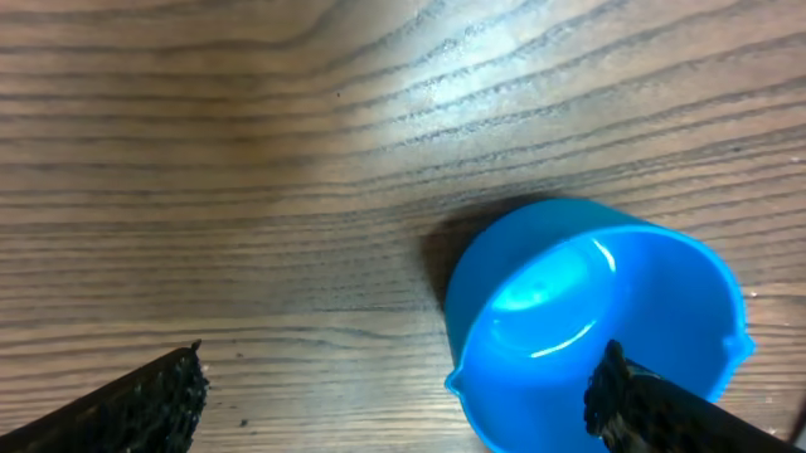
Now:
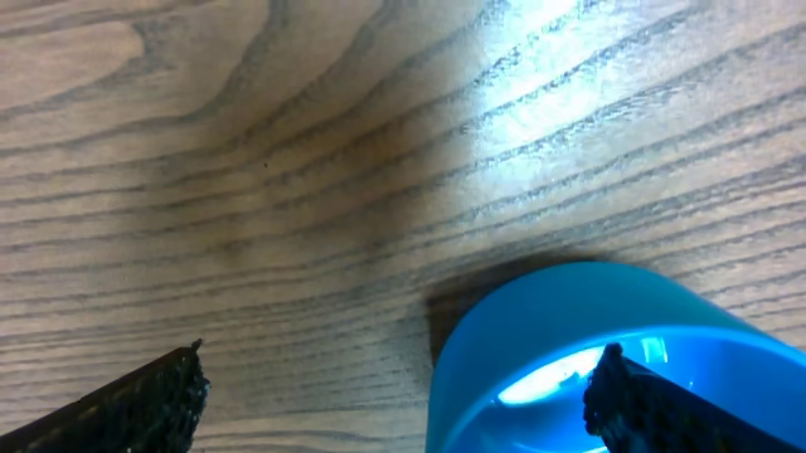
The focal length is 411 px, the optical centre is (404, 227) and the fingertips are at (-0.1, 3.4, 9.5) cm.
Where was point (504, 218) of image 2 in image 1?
[516, 162]
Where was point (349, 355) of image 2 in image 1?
[378, 263]
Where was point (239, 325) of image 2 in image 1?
[288, 230]
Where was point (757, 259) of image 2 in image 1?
[678, 213]
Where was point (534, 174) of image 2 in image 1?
[543, 132]
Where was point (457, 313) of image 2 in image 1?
[471, 234]
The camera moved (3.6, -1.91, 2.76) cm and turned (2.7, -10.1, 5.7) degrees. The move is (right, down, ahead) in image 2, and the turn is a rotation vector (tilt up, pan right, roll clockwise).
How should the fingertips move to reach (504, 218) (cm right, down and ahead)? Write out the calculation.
Same point in image 1: (516, 162)
Lens distortion: small
Corrected for the turn = (516, 162) rotated by (-2.7, 10.1, -5.7) degrees = (591, 163)
Shift in x = 591 − 504 = 87 px
Pixels from centre = 591 − 404 = 187 px
Depth = (focal length × move right − pixels from centre × move ahead) / shift = (411 × 3.6 − 187 × 2.76) / 87 = (1479.6 − 516.12) / 87 = 963.48 / 87 = 11.1 cm
Right of the camera = (x − centre x) × depth / focal length = (504 − 404) × 11.1 / 411 = 2.7 cm
Down from the camera = (y − centre y) × depth / focal length = (218 − 227) × 11.1 / 411 = -0.2 cm
Offset = (right, down, depth) − fingertips = (2.7, -0.2, 11.1) − (-0.1, 3.4, 9.5) = (2.8, -3.6, 1.6) cm
If I closed now, would that point be between the fingertips? no
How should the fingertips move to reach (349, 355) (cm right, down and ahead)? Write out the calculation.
Same point in image 1: (378, 263)
Lens distortion: small
Corrected for the turn = (378, 263) rotated by (-2.7, 10.1, -5.7) degrees = (455, 282)
Shift in x = 455 − 349 = 106 px
Pixels from centre = 455 − 404 = 51 px
Depth = (focal length × move right − pixels from centre × move ahead) / shift = (411 × 3.6 − 51 × 2.76) / 106 = (1479.6 − 140.76) / 106 = 1338.84 / 106 = 12.6 cm
Right of the camera = (x − centre x) × depth / focal length = (349 − 404) × 12.6 / 411 = -1.7 cm
Down from the camera = (y − centre y) × depth / focal length = (355 − 227) × 12.6 / 411 = 3.9 cm
Offset = (right, down, depth) − fingertips = (-1.7, 3.9, 12.6) − (-0.1, 3.4, 9.5) = (-1.6, 0.5, 3.1) cm
If I closed now, would that point be between the fingertips? no
